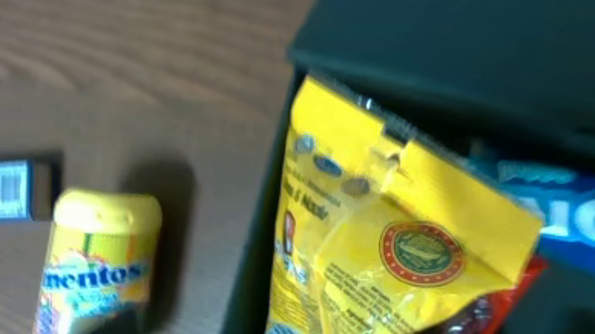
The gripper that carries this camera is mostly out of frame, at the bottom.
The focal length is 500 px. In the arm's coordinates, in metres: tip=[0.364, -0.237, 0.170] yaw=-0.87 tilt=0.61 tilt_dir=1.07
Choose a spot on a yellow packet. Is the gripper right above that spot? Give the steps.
Yellow packet: at (402, 238)
Going straight down, the gripper lands at: (406, 275)
Offset right in the picture ≈ -0.002 m
Offset up in the picture ≈ 0.013 m
Picture right, in the arm's axes = (cos(yaw), sin(yaw)) = (cos(-0.87), sin(-0.87)) = (0.645, -0.764)
Picture up, in the arm's axes = (-sin(yaw), cos(yaw)) = (0.764, 0.645)
Move = offset right × picture right + offset up × picture up = -0.002 × (0.645, -0.764) + 0.013 × (0.764, 0.645) = (0.009, 0.010) m
New position = tip + move = (0.364, -0.237) + (0.009, 0.010) = (0.373, -0.227) m
Length of the move = √(0.009² + 0.010²) = 0.013 m
Lined up (within 0.02 m)? 0.013 < 0.02, so yes
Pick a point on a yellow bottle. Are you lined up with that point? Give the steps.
Yellow bottle: at (106, 222)
Going straight down, the gripper lands at: (406, 275)
Offset right in the picture ≈ -0.169 m
Offset up in the picture ≈ 0.014 m
Picture right, in the arm's axes = (cos(yaw), sin(yaw)) = (cos(-0.87), sin(-0.87)) = (0.645, -0.764)
Picture up, in the arm's axes = (-sin(yaw), cos(yaw)) = (0.764, 0.645)
Move = offset right × picture right + offset up × picture up = -0.169 × (0.645, -0.764) + 0.014 × (0.764, 0.645) = (-0.098, 0.138) m
New position = tip + move = (0.364, -0.237) + (-0.098, 0.138) = (0.266, -0.099) m
Length of the move = √((-0.098)² + 0.138²) = 0.169 m
Lined up (within 0.02 m)? 0.169 ≥ 0.02, so no
